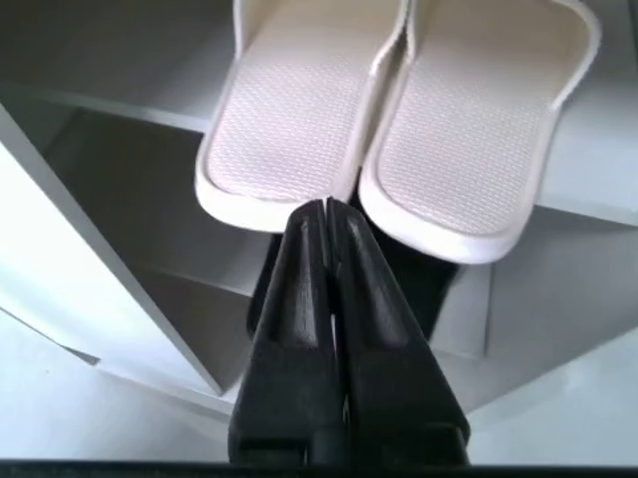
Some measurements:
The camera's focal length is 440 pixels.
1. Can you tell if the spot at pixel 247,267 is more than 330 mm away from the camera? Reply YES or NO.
YES
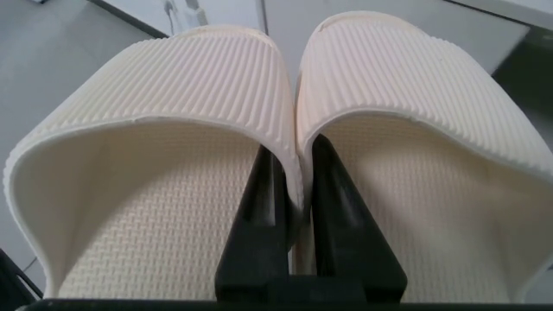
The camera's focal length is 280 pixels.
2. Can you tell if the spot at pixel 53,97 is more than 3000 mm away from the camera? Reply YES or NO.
NO
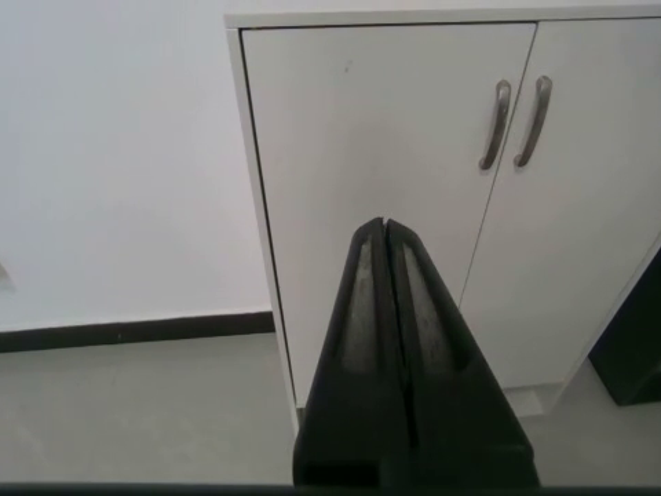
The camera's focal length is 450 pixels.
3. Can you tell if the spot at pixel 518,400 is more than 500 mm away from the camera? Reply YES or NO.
YES
